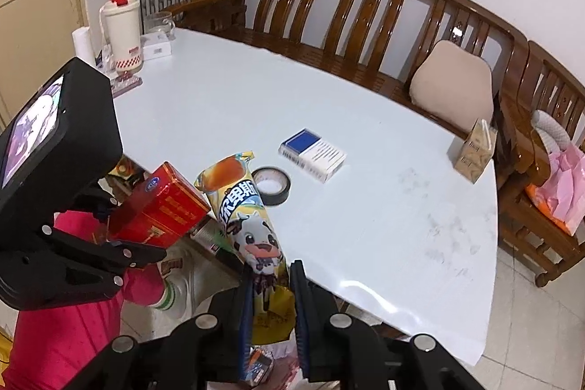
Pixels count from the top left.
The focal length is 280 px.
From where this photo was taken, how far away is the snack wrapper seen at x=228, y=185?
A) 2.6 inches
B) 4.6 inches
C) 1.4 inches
B)
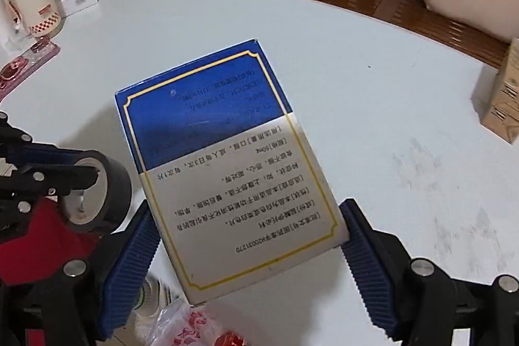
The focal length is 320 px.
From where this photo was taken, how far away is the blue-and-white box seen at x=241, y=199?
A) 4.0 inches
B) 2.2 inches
A)
